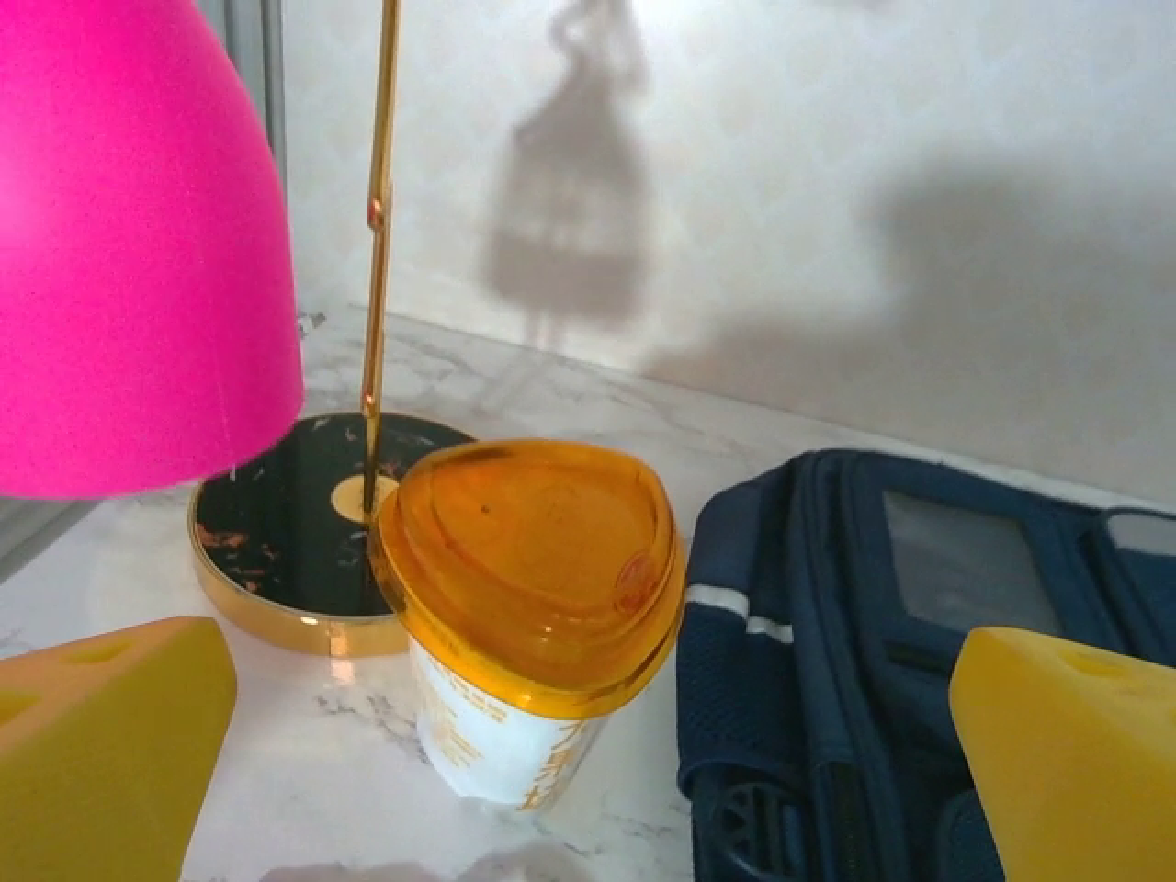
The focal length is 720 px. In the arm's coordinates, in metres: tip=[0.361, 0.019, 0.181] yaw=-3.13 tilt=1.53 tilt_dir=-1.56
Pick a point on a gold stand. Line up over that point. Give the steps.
Gold stand: pixel (293, 533)
Going straight down, the gripper lands: below the image
Gap right in the image ~ -0.109 m
Gap up in the image ~ 0.178 m
Image right, in the arm's axes = (cos(yaw), sin(yaw)) = (cos(-3.13), sin(-3.13)) = (-1.000, -0.012)
Image up, in the arm's axes = (-sin(yaw), cos(yaw)) = (0.012, -1.000)
Move = gap right * image right + gap up * image up = -0.109 * (-1.000, -0.012) + 0.178 * (0.012, -1.000) = (0.111, -0.177) m
Target = tip + move = (0.361, 0.019) + (0.111, -0.177) = (0.472, -0.158) m
Length of the move = sqrt(0.111**2 + (-0.177)**2) = 0.209 m
Lined up before the move (within 0.02 m)? 0.209 >= 0.02, so no
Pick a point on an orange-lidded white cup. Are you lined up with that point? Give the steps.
Orange-lidded white cup: pixel (526, 607)
Going straight down, the gripper lands: below the image
Gap right in the image ~ -0.007 m
Gap up in the image ~ 0.076 m
Image right, in the arm's axes = (cos(yaw), sin(yaw)) = (cos(-3.13), sin(-3.13)) = (-1.000, -0.012)
Image up, in the arm's axes = (-sin(yaw), cos(yaw)) = (0.012, -1.000)
Move = gap right * image right + gap up * image up = -0.007 * (-1.000, -0.012) + 0.076 * (0.012, -1.000) = (0.008, -0.076) m
Target = tip + move = (0.361, 0.019) + (0.008, -0.076) = (0.369, -0.057) m
Length of the move = sqrt(0.008**2 + (-0.076)**2) = 0.076 m
Lined up (within 0.02 m)? 0.076 >= 0.02, so no
